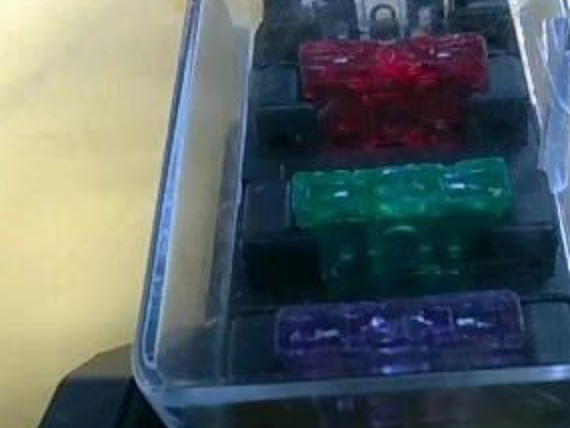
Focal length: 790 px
In this picture, how far from the camera is the spot at pixel [273, 63]? Reply in plain English.
Answer:
I'd say 10.6 cm.
In this picture, how far from the camera is the spot at pixel [317, 33]? Reply in plain English.
Answer:
I'd say 11.0 cm.
In this picture, how far from the camera is the spot at pixel [251, 7]? Reply in plain English.
Answer:
I'd say 12.2 cm.
In this picture, how far from the camera is the spot at pixel [509, 353]? Reply in plain English.
Answer:
I'd say 6.4 cm.
In this picture, how far from the camera is the spot at pixel [249, 165]? Reply in plain English.
Answer:
I'd say 9.8 cm.
